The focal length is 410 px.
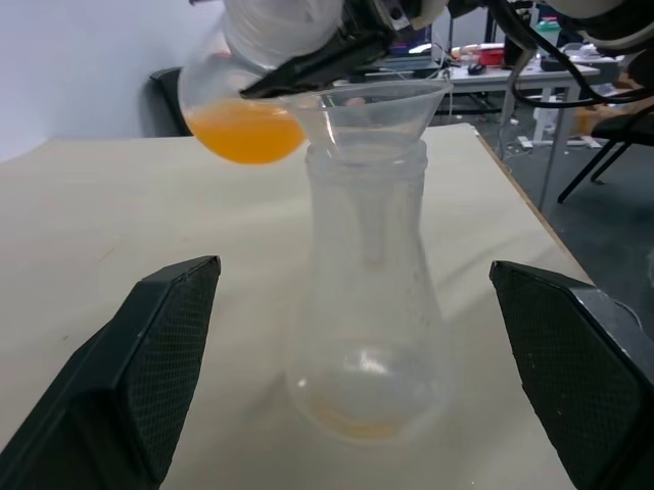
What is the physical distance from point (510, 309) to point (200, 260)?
0.240 ft

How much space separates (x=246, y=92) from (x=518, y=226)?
27.9 cm

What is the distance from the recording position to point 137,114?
2.922 ft

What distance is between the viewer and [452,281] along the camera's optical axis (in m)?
0.291

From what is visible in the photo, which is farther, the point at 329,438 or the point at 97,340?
the point at 329,438

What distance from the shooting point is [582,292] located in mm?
71

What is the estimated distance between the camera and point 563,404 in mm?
71

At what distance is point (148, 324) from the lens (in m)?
0.064

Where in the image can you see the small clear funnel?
(368,107)

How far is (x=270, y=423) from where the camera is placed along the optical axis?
0.638ft

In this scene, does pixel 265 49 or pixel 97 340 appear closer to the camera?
pixel 97 340

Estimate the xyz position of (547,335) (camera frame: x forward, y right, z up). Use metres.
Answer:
(0.077, 0.042, -0.017)

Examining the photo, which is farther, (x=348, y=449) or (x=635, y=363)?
(x=348, y=449)

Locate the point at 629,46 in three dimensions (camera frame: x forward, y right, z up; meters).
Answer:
(0.270, 0.206, 0.137)

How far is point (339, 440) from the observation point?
185 millimetres

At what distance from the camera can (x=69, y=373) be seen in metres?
0.057

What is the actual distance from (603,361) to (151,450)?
2.85 inches

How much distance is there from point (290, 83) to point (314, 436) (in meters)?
0.171

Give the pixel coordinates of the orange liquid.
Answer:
(242, 130)
